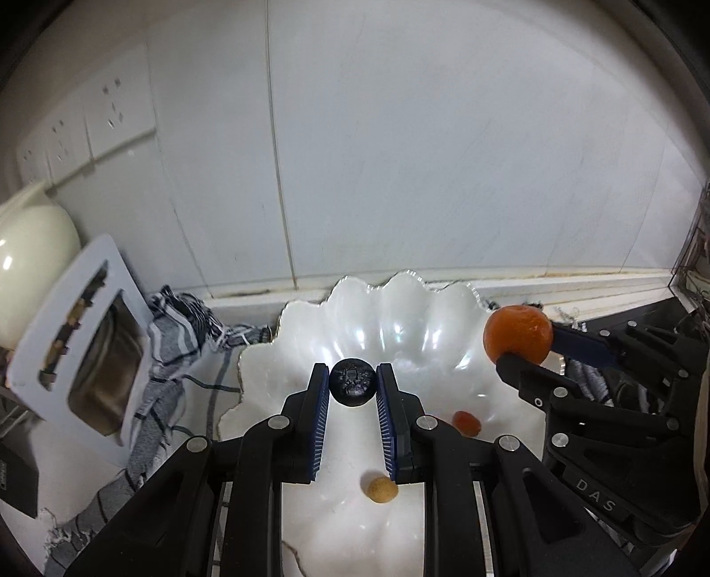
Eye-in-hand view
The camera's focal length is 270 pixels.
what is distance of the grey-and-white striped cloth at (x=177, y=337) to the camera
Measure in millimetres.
243 mm
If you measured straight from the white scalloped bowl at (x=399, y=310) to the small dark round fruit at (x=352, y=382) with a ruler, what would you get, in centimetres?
17.4 cm
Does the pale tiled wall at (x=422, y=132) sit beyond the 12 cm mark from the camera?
Yes
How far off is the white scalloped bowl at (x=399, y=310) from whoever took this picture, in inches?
10.9 in
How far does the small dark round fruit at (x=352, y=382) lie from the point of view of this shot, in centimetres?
11.1 cm
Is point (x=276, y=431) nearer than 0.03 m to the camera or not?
No
